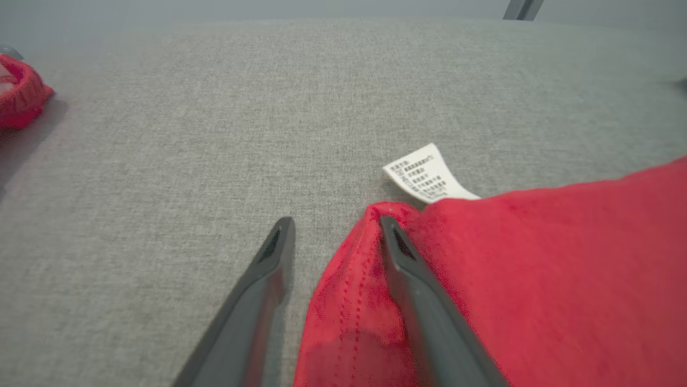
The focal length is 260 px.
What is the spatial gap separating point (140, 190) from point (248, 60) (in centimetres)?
10.8

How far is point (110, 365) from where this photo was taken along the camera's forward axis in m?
0.079

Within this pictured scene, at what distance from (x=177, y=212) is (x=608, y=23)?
2.481 ft

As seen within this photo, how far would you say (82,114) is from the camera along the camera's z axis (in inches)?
5.66

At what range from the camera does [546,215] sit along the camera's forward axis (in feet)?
0.331

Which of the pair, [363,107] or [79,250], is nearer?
[79,250]

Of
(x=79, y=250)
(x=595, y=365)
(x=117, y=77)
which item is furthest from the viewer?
(x=117, y=77)

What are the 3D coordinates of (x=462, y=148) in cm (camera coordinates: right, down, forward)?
(5.6, -2.8, 12.3)

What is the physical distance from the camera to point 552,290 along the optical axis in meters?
0.085

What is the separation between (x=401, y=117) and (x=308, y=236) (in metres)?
0.080

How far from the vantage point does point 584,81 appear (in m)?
0.156

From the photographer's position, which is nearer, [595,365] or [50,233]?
[595,365]

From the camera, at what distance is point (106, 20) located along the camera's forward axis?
0.436m

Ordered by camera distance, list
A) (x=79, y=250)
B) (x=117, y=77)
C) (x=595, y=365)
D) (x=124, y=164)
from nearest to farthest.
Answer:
(x=595, y=365) < (x=79, y=250) < (x=124, y=164) < (x=117, y=77)

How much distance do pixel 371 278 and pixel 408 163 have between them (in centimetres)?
5.1

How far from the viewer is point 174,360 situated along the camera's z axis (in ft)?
0.263

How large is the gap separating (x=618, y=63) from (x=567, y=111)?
91 mm

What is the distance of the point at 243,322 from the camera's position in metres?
0.065

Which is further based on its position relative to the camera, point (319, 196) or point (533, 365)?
point (319, 196)

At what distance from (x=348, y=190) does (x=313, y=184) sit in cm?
1.5

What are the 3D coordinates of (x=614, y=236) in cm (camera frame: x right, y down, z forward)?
(10.2, 1.1, 9.4)

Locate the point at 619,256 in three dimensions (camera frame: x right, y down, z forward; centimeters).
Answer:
(9.9, 1.7, 9.0)

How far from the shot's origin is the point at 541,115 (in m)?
0.137
